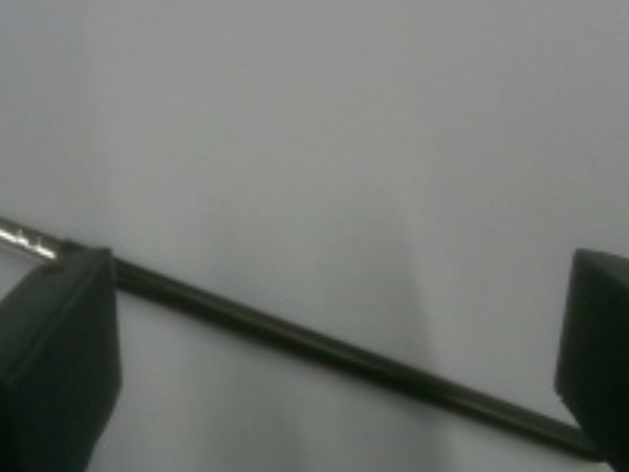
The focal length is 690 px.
The surface at 237,209 and the thin black paintbrush seen at 272,331 sit about 1.1 inches from each other.
The extra depth of the thin black paintbrush seen at 272,331 over the surface at 592,394 is 1.8 inches.
The estimated depth of the surface at 511,363 from the camera is 5.9 inches.
